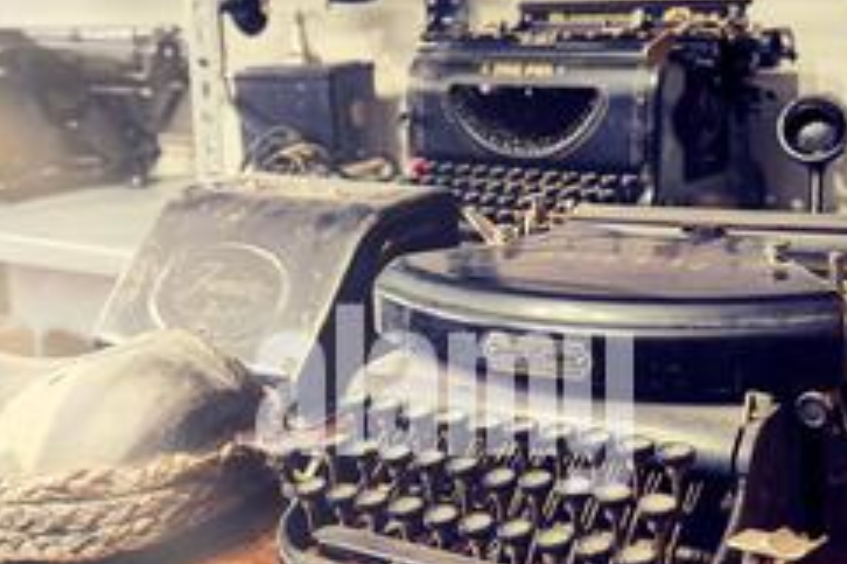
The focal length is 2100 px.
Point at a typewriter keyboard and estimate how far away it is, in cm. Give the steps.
Pixel: (512, 513)
Endpoints: (281, 474), (715, 544)
Size in pixels = √((715 - 281)² + (544 - 474)²) = 440 px
Actual size ≈ 23.4 cm
Depth = focal length · actual size / size in pixels = 2100 · 23.4 / 440 = 111.7 cm
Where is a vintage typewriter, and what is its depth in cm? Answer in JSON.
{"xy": [631, 425], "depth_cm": 112.2}
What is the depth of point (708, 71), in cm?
167.3
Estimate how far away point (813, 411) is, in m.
1.120
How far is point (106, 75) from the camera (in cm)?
211.4
